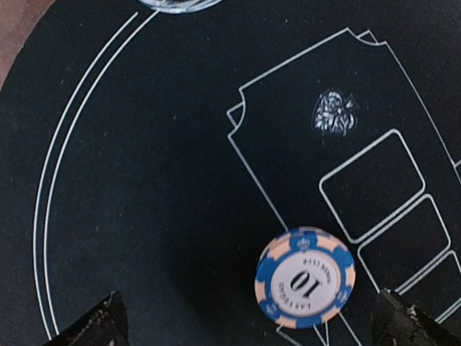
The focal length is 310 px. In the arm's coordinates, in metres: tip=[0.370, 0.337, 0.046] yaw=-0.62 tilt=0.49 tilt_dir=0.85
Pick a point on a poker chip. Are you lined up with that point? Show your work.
Poker chip: pixel (307, 271)
Going straight down, the gripper lands at: (250, 297)
Gap right in the picture ≈ 0.022 m
Gap up in the picture ≈ 0.009 m
Picture right, in the arm's axes = (cos(yaw), sin(yaw)) = (cos(-0.62), sin(-0.62)) = (0.814, -0.581)
Picture up, in the arm's axes = (-sin(yaw), cos(yaw)) = (0.581, 0.814)
Move = gap right * picture right + gap up * picture up = 0.022 * (0.814, -0.581) + 0.009 * (0.581, 0.814) = (0.023, -0.005) m
Target = tip + move = (0.370, 0.337) + (0.023, -0.005) = (0.393, 0.332) m
Distance to move = sqrt(0.023^2 + (-0.005)^2) = 0.024 m
Lined up (within 0.02 m)? 0.024 >= 0.02, so no
